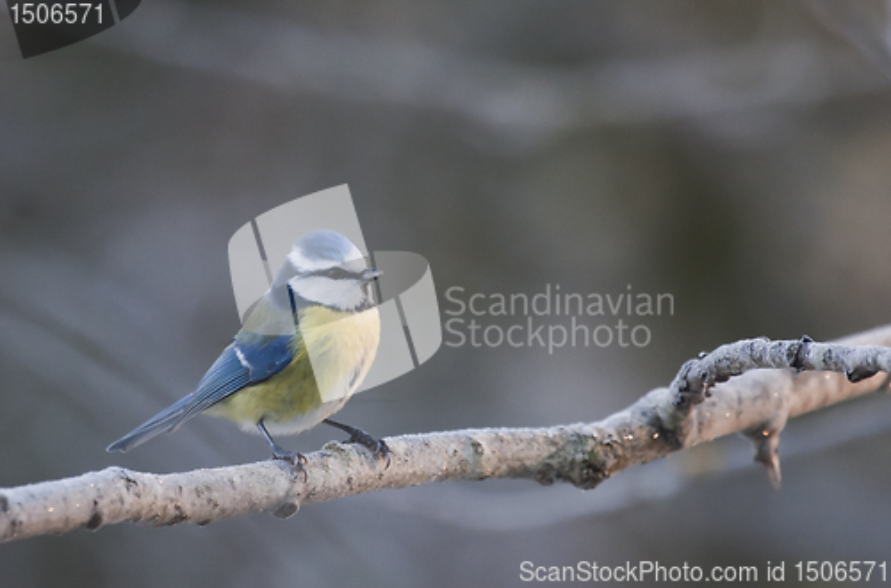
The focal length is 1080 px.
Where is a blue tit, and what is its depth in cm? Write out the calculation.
Location: (291, 351)
Edge pixels: (130, 448), (373, 269)
Apparent size = √((373 − 130)² + (448 − 269)²) = 302 px
True size ≈ 10.2 cm
Depth = focal length × true size / apparent size = 1080 × 10.2 / 302 = 36.5 cm
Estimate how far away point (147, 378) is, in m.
0.487
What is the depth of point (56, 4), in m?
0.485
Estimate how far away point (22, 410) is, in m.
0.483
